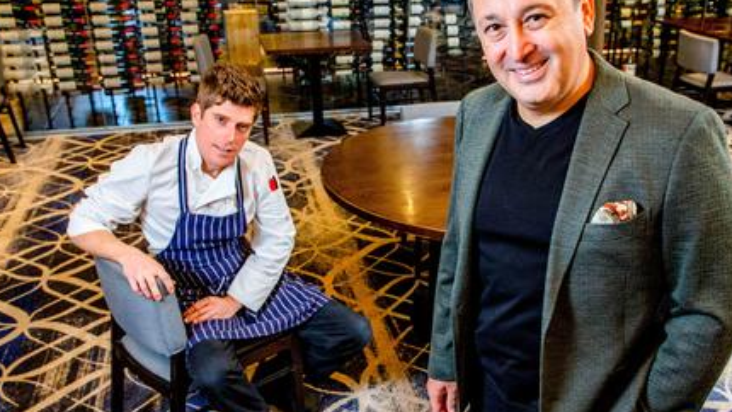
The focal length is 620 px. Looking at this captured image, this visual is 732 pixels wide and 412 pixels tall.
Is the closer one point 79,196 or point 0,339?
point 0,339

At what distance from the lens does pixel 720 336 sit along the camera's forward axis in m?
0.99

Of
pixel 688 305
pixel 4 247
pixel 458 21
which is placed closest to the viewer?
pixel 688 305

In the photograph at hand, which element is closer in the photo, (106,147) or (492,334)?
(492,334)

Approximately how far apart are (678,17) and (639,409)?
719cm

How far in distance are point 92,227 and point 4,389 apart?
122 cm

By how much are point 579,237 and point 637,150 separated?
0.17 m

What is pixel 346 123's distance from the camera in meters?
6.13

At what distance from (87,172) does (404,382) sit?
3458 millimetres

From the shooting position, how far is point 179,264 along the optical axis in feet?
7.23

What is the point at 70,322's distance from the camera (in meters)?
3.25

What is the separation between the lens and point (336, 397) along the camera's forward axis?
2.65 m

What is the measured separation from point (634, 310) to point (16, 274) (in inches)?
140

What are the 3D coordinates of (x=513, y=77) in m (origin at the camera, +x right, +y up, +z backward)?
(0.25, 0.22, -1.04)

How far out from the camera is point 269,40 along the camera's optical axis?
5.70 meters

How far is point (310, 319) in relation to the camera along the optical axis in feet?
7.49

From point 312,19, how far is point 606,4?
3.35 m

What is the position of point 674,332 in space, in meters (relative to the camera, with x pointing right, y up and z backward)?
(0.53, -0.22, -1.04)

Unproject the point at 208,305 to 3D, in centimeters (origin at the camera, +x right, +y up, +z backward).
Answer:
(-51, -32, -212)

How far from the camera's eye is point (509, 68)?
1.04 m

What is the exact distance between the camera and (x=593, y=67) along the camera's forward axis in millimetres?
1119

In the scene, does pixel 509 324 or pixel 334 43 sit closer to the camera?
pixel 509 324

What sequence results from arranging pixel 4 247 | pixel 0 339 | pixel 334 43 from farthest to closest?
1. pixel 334 43
2. pixel 4 247
3. pixel 0 339
